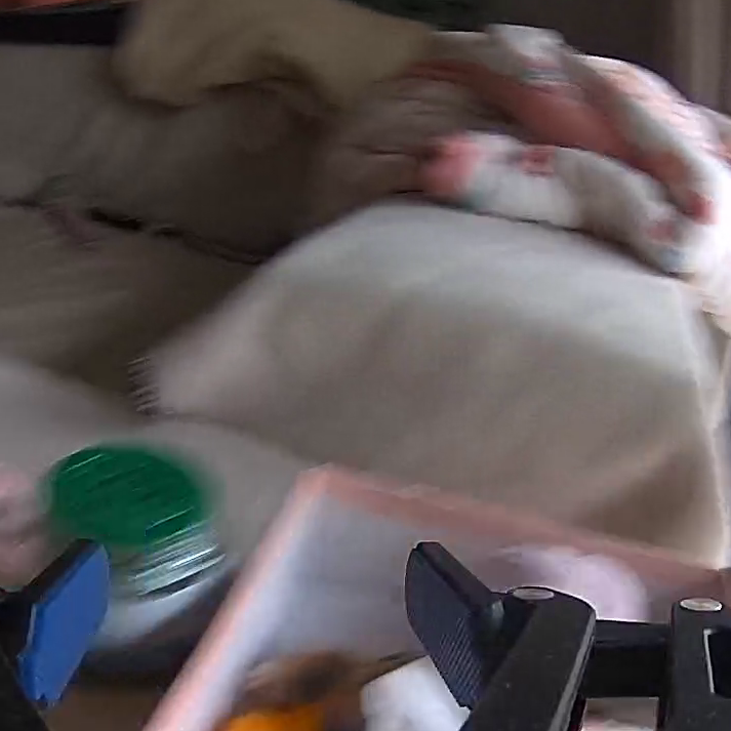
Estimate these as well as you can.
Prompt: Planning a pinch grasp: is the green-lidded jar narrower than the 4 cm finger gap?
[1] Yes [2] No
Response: [2] No

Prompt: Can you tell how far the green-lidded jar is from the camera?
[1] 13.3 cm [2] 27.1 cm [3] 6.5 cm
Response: [2] 27.1 cm

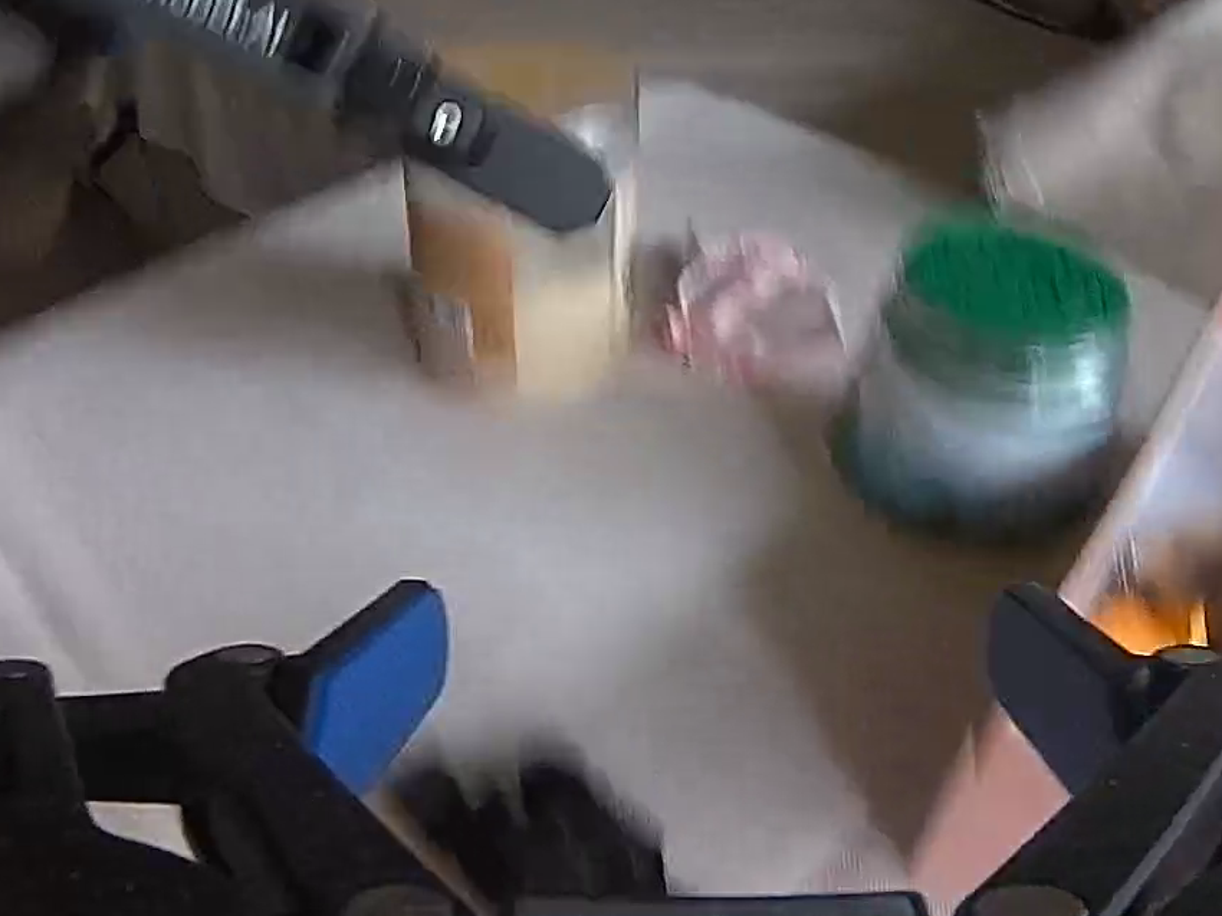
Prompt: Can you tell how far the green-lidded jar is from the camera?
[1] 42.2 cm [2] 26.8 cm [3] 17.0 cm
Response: [2] 26.8 cm

